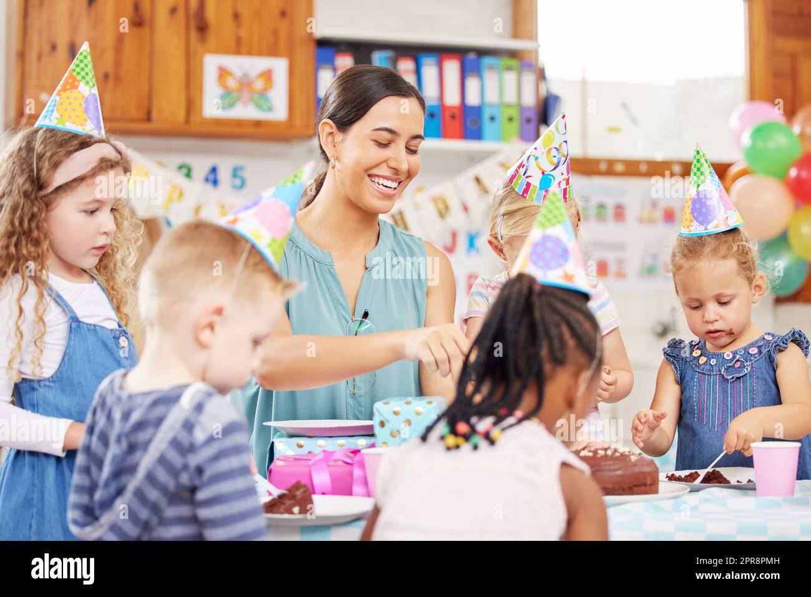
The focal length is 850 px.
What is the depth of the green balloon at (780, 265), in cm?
355.1
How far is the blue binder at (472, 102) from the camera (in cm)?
345.1
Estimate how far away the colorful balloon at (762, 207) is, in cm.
337.5
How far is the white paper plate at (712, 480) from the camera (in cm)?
138.2
